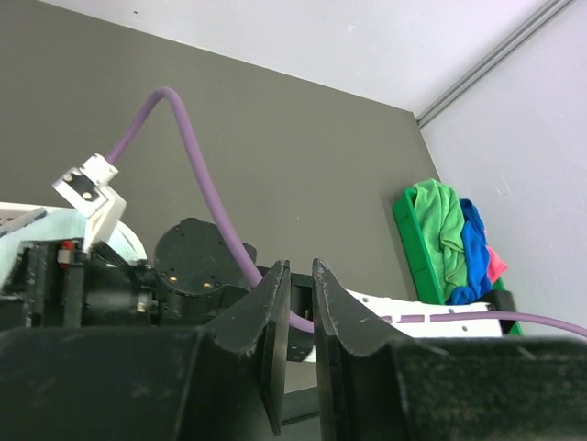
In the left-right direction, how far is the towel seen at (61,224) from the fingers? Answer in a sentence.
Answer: The left-right offset of the towel seen at (61,224) with respect to the end effector is 26.2 centimeters left.
